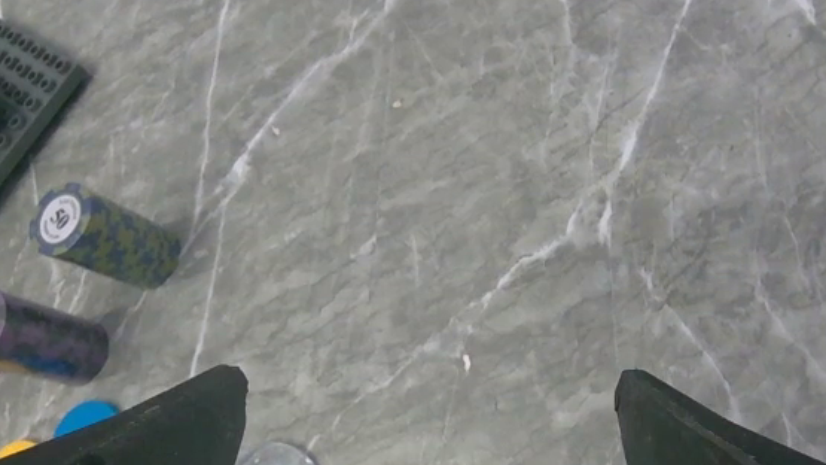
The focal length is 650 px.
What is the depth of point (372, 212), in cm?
34.7
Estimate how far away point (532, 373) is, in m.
0.297
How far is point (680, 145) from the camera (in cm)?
30.6
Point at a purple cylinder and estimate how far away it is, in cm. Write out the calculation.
Pixel: (8, 336)
Edges: (20, 371), (34, 302)
Apparent size = √((34 - 20)² + (371 - 302)²) = 70 px
Actual size ≈ 3.6 cm
Depth = focal length · actual size / apparent size = 650 · 3.6 / 70 = 33.4 cm
